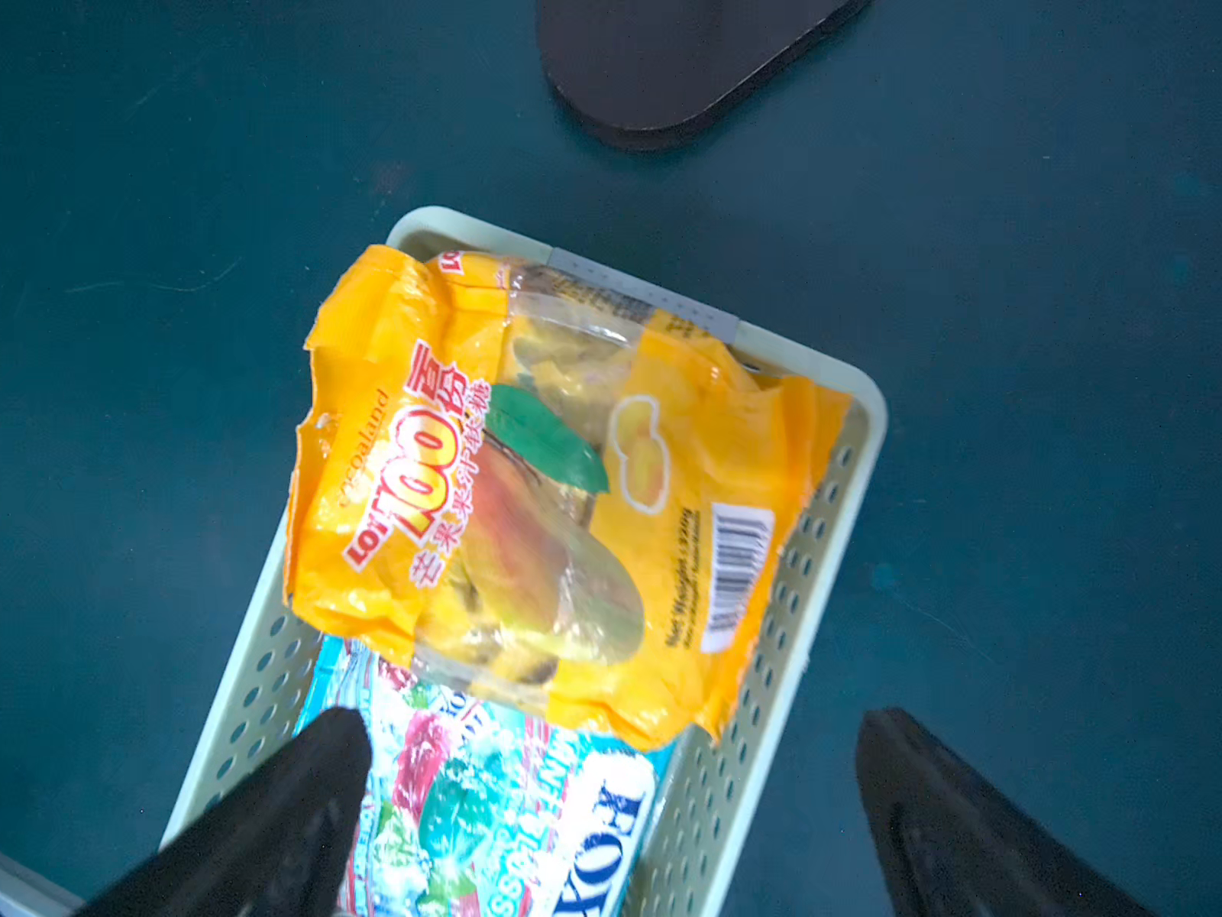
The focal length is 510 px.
Query: which one closer to camera, the basket at (712, 788) or the yellow-orange mango bag at (554, 479)? Reply in plain English.
Result: That's the yellow-orange mango bag.
Query: The yellow-orange mango bag at (554, 479): how wide? Reply in plain English.
Result: About 17 centimeters, judging by the image.
Query: Can you estimate how far the yellow-orange mango bag at (554, 479) is from the basket at (712, 788)? Reply in plain English.
Result: My estimate is 15 centimeters.
